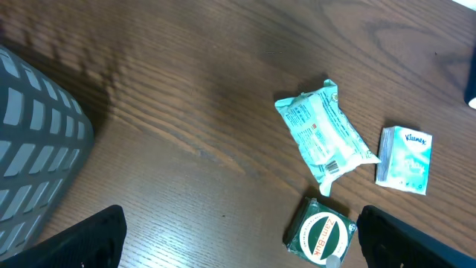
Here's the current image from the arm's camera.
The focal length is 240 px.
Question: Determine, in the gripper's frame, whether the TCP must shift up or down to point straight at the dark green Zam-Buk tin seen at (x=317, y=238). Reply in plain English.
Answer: For pointing at the dark green Zam-Buk tin seen at (x=317, y=238), the required vertical shift in gripper coordinates is down.

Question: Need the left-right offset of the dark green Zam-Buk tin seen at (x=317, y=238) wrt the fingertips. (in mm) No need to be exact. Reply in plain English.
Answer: 87 mm right, approximately.

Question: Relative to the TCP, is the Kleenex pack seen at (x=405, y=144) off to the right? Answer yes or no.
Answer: Yes.

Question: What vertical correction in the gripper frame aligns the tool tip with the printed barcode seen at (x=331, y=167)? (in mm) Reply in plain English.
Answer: The gripper's vertical error to the printed barcode seen at (x=331, y=167), expressed in its own frame, is 81 mm down.

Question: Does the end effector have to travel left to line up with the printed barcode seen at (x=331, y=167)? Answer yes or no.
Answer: No.

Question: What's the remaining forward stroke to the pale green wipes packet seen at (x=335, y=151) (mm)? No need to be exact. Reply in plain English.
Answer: Approx. 165 mm.

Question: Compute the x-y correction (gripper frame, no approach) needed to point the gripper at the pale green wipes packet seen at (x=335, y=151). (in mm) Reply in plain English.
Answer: Move the gripper 107 mm right and 65 mm down.

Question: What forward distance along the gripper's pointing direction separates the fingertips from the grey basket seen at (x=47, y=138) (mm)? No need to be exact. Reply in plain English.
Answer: Still 89 mm.

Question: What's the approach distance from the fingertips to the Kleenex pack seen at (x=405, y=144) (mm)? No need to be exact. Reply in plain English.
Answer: Estimated 183 mm.

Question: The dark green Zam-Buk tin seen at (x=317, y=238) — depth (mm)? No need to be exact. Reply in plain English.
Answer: Estimated at 267 mm.

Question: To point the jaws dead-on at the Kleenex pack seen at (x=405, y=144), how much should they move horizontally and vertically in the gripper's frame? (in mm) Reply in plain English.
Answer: In the gripper frame, pointing the fingers straight at the Kleenex pack seen at (x=405, y=144) calls for a shift of 199 mm right and 64 mm down.

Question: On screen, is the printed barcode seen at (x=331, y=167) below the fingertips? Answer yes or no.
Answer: No.

